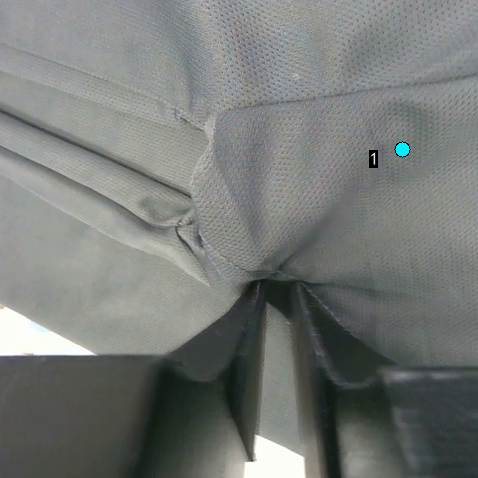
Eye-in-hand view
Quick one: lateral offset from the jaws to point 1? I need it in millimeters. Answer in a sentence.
Centering the tool tip on point 1 calls for a sideways translation of 41 millimeters to the right.
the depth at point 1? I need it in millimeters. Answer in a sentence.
The z-distance from the camera to point 1 is 125 millimeters.
